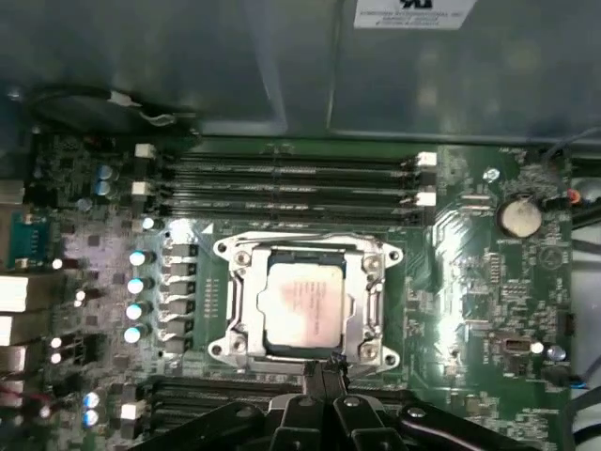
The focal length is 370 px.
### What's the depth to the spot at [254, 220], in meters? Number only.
0.210

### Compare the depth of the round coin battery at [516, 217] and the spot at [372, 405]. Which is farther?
round coin battery at [516, 217]

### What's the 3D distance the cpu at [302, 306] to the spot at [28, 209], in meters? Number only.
0.168

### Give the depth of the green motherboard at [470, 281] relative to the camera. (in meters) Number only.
0.204

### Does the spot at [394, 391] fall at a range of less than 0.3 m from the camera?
yes

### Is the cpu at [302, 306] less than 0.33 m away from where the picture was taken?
yes

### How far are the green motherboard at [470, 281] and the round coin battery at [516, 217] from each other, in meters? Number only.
0.042

